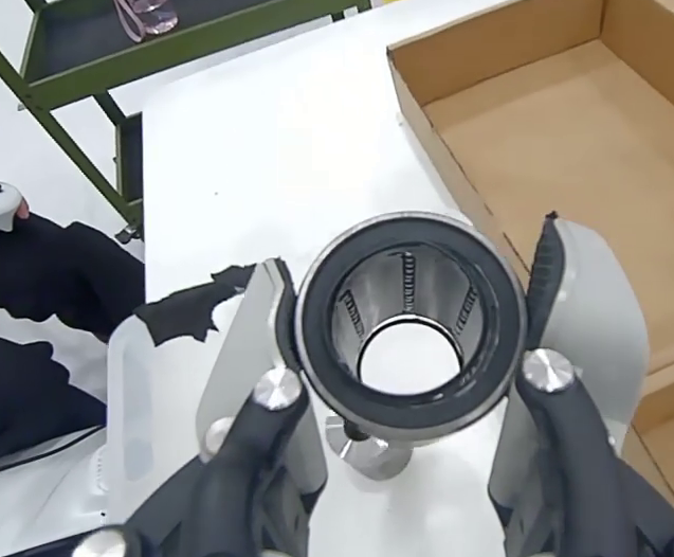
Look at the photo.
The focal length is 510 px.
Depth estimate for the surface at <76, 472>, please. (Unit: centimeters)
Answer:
It's about 62.9cm away.
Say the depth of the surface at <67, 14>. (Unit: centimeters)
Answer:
114.4cm, roughly.
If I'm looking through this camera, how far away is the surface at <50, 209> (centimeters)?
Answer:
152.0cm, roughly.
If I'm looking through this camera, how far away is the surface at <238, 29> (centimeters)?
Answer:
Looks like 94.1cm.
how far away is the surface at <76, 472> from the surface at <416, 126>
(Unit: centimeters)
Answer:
Estimated: 54.0cm.
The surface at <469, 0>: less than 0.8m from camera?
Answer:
yes
